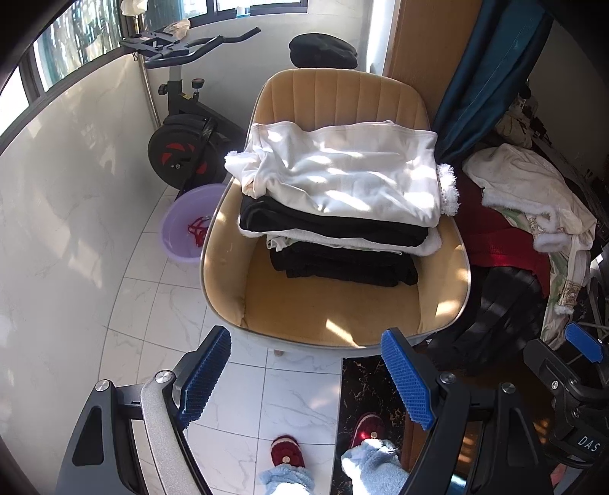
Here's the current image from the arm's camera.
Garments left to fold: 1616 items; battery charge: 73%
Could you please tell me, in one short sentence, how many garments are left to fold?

There are 1616 items left to fold.

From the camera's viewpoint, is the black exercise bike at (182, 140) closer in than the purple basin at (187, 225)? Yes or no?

yes

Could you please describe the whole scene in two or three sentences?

A tan padded chair holds a stack of folded black and white fabric items in a sunlit room with a pale tiled floor. Behind it are an exercise bike and a purple basin, while more clothes or fabrics are piled on the right beside a blue curtain. Gripper jaws with blue pads reach in from the bottom, and a person's red shoes are visible between them.

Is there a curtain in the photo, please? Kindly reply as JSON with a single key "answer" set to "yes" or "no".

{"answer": "yes"}

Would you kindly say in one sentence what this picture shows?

The picture shows grippers with blue pads in front of a tan chair that has folded black and white fabrics stacked on its seat.

